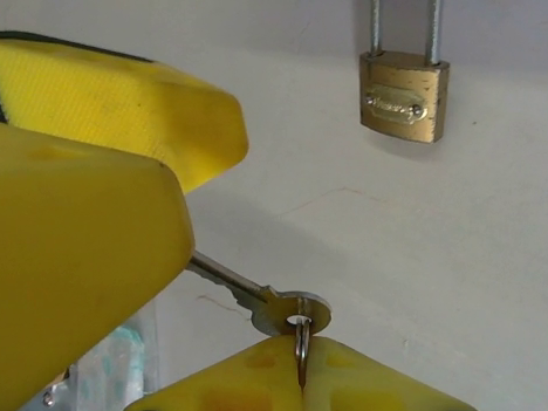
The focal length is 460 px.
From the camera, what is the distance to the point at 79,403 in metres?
0.302

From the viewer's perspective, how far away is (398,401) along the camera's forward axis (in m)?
0.068

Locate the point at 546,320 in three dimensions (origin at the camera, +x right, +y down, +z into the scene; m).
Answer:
(0.083, 0.035, 0.136)

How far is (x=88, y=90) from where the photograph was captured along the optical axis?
0.106 metres

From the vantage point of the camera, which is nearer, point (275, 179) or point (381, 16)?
point (381, 16)

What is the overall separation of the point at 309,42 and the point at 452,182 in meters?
0.086

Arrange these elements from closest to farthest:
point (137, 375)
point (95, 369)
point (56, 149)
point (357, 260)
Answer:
point (56, 149)
point (357, 260)
point (137, 375)
point (95, 369)

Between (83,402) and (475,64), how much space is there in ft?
0.963

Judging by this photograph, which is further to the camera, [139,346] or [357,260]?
[139,346]

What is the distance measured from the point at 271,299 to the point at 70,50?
0.264 feet

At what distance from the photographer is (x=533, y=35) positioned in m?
0.137

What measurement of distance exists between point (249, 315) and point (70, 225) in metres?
0.171

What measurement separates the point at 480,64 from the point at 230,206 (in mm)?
126

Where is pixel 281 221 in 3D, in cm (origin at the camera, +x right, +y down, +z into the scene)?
(0.4, 0.7, 20.3)

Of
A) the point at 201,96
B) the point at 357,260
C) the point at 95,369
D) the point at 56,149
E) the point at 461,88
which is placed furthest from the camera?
the point at 95,369

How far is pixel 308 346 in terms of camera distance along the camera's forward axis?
0.085 meters

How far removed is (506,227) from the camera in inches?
5.64

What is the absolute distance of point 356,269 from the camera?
179 mm

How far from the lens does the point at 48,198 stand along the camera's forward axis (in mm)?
50

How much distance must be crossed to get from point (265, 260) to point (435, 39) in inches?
4.56

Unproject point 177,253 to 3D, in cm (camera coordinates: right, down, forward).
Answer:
(-1.2, 0.6, 6.0)

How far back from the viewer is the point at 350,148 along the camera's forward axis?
180 millimetres

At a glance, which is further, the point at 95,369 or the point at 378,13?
the point at 95,369
